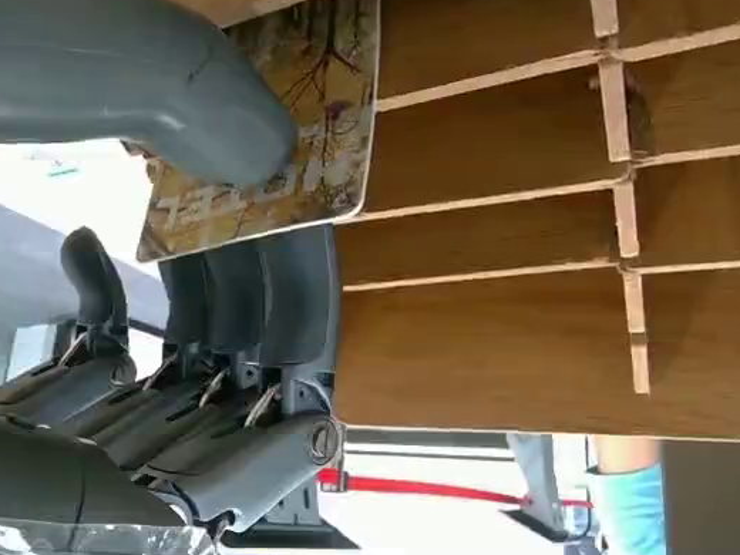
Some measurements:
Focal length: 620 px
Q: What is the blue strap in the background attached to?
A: The strap is red, not blue.
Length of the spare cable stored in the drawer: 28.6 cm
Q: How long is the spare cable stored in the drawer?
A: 28.6 cm
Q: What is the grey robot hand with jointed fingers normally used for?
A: Gripping and holding objects
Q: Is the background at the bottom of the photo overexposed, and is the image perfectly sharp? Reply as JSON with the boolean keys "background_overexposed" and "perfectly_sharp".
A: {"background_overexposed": true, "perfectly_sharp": false}
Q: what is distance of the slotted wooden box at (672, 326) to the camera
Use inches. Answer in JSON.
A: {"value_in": 7.4}
